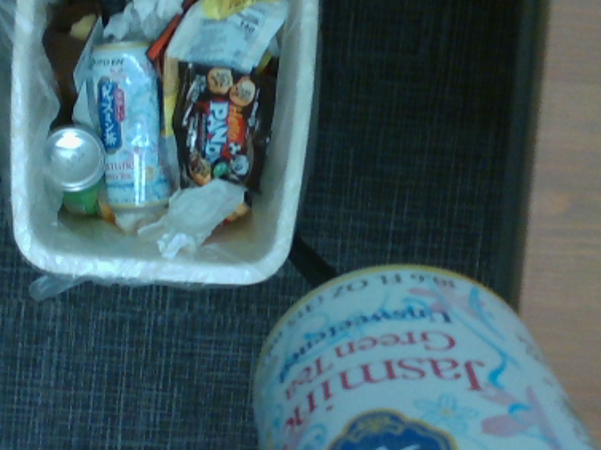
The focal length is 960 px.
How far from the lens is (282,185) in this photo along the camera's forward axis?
69.8 centimetres

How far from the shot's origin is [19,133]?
63.6 centimetres

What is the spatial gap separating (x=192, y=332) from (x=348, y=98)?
0.264 metres

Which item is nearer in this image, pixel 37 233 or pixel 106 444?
pixel 37 233

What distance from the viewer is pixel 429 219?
93.6 centimetres

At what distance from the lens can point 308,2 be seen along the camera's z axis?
0.676 meters

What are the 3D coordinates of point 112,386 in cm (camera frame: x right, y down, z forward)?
(-17.6, 15.2, 90.2)

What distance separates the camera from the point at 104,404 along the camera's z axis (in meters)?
0.904

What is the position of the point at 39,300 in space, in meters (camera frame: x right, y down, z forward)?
(-0.240, 0.070, 0.877)

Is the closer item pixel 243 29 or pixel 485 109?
pixel 243 29

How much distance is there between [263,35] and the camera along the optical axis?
2.290ft

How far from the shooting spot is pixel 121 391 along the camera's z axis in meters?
0.905

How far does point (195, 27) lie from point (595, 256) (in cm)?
36.8

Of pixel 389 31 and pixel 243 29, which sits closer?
pixel 243 29

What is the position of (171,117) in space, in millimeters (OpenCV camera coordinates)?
(-96, -80, 715)

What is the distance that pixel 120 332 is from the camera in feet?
2.936

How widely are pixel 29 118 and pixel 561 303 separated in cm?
38.1

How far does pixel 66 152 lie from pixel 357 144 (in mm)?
323

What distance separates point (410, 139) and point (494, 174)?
0.089 meters

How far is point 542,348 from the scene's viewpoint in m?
0.417

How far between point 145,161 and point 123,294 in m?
0.217
